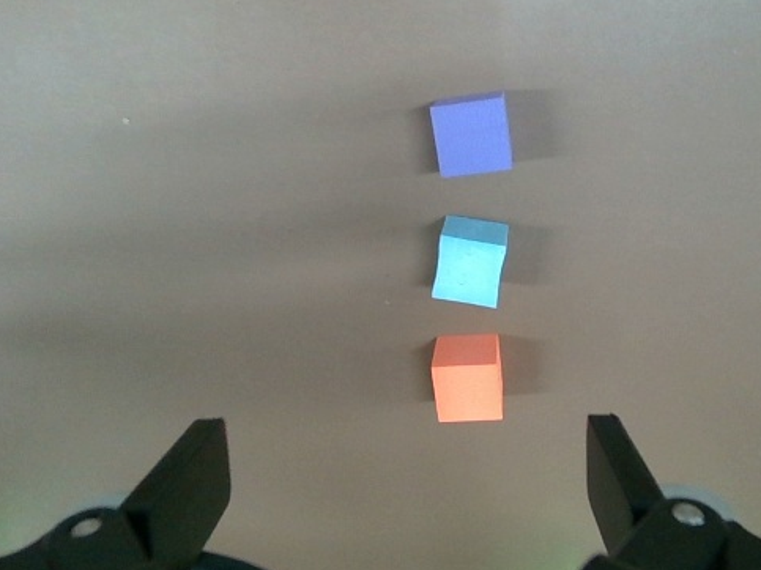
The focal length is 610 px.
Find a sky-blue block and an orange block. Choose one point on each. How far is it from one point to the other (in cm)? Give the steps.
Sky-blue block: at (473, 244), depth ≈ 53.7 cm
Orange block: at (467, 375), depth ≈ 57.2 cm
Offset across the image ≈ 12.5 cm
Depth offset = 57.2 − 53.7 = 3.5 cm
Straight-line distance = √(offset across the image² + depth offset²) = √(12.5² + 3.5²) = 13.0 cm
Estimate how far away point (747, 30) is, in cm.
50.9
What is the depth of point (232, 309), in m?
0.646
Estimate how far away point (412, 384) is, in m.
0.649
